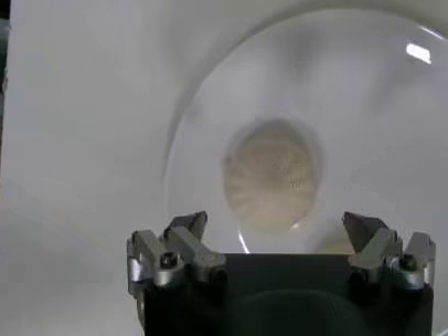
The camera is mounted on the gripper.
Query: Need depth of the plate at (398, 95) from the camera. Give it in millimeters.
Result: 324
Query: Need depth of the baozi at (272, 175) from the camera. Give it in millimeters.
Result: 322
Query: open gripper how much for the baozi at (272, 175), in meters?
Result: 0.08
